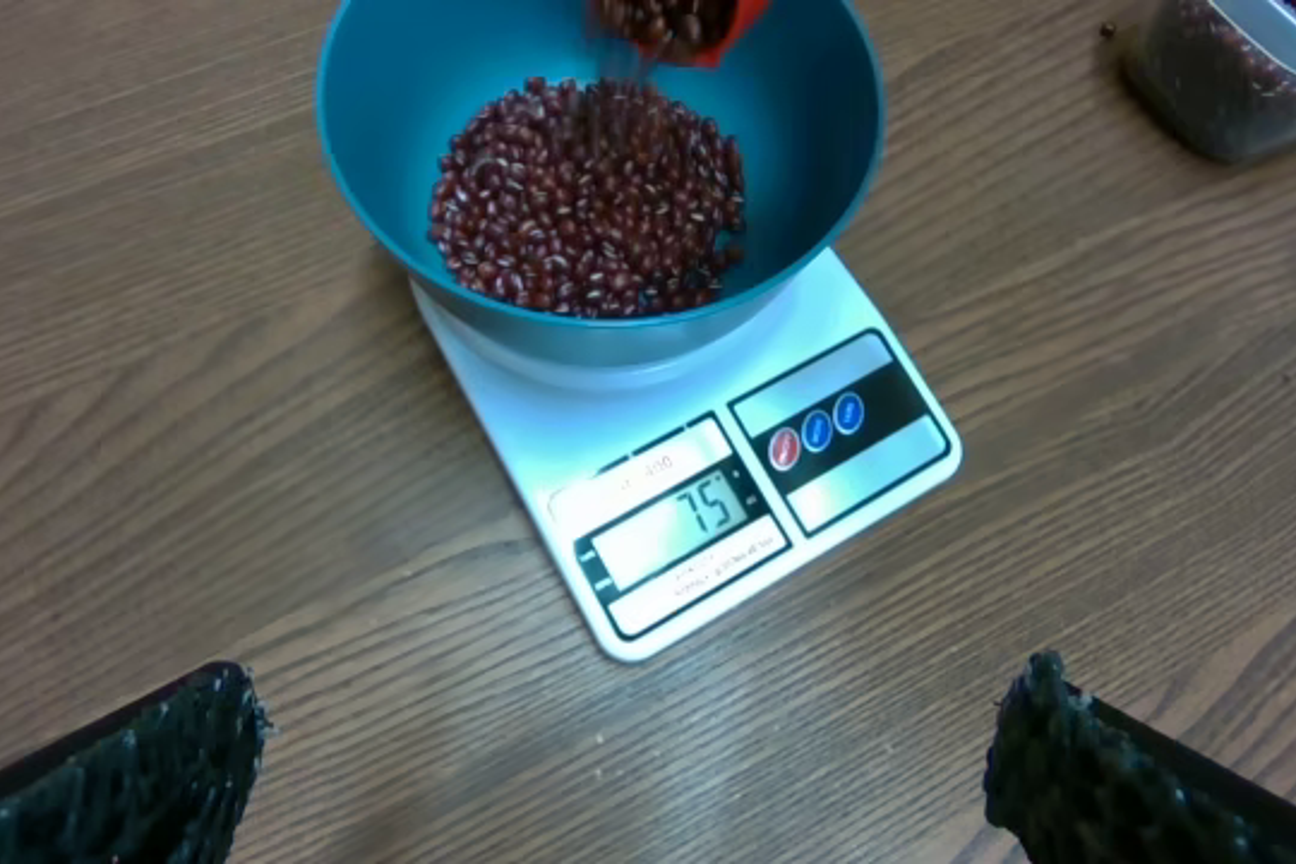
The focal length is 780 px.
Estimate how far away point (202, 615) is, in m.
0.265
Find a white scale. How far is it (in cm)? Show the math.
Location: (704, 464)
Edge pixels: (515, 482), (862, 291)
Apparent size = sqrt((862 - 515)**2 + (482 - 291)**2) = 396 px
Physical size ~ 14.9 cm
Depth = focal length * physical size / apparent size = 780 * 14.9 / 396 = 29.3 cm
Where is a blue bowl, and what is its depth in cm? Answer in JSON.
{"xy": [423, 61], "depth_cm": 26.6}
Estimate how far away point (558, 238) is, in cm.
26.7
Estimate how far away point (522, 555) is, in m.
0.279
